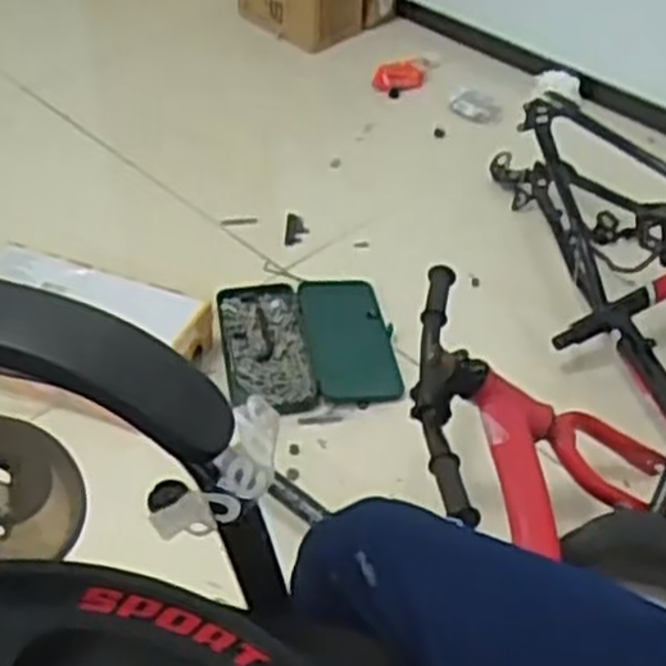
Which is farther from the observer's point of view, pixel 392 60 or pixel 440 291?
pixel 392 60

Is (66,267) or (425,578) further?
(66,267)

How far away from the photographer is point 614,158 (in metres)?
1.43

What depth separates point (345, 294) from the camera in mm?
1456

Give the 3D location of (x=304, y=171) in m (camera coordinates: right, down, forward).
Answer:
(-0.052, -0.295, 1.718)

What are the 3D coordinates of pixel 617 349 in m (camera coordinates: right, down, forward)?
(0.401, 0.024, 1.332)

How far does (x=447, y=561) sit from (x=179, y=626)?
0.19m

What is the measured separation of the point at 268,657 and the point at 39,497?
0.534 ft

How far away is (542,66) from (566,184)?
0.47 meters

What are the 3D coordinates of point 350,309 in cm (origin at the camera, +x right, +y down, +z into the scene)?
(2.7, -3.5, 143.5)

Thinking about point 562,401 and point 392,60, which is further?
point 392,60

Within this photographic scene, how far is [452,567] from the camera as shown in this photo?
0.58 meters

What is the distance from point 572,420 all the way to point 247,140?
2.817 ft

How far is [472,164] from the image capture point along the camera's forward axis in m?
1.73

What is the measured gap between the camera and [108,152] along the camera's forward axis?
1761mm

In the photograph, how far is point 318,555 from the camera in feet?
2.00

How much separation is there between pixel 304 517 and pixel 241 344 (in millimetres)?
343

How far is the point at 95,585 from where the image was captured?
459 millimetres

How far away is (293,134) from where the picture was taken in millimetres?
1772

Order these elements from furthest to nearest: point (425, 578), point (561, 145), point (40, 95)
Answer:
point (40, 95) > point (561, 145) > point (425, 578)

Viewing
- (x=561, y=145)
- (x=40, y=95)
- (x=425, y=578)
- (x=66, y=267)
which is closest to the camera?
(x=425, y=578)

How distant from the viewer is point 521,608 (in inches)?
21.65

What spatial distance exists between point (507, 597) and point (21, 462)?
29.5 centimetres
